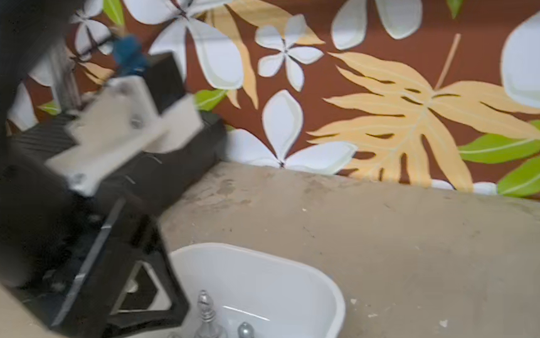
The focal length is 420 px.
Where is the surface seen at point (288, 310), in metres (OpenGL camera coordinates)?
(0.014, -0.116, -0.379)

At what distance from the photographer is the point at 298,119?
0.69 m

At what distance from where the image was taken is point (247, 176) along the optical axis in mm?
661

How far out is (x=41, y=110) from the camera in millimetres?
808

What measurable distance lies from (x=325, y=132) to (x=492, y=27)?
0.717ft

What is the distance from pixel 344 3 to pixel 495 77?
0.19 metres

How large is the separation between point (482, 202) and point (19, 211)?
1.753ft

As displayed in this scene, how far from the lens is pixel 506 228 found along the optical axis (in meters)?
0.52

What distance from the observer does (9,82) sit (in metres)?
0.12

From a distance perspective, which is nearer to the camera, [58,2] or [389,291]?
[58,2]

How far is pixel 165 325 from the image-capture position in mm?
234

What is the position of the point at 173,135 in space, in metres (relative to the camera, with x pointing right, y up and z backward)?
(-0.055, 0.018, -0.235)

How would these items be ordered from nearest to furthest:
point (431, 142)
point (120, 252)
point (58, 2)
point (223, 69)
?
point (58, 2)
point (120, 252)
point (431, 142)
point (223, 69)

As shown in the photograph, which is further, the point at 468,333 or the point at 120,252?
the point at 468,333

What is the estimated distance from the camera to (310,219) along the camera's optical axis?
55.1cm

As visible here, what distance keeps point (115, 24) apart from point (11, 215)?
0.67 meters

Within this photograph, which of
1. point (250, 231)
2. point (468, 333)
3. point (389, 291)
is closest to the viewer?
point (468, 333)

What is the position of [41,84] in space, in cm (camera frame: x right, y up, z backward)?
(-46.9, 16.6, -80.2)

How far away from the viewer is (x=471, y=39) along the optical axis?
22.30 inches

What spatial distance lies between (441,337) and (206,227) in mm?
276

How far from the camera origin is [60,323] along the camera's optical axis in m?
0.15

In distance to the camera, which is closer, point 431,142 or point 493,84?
point 493,84

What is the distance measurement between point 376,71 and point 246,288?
13.65 inches
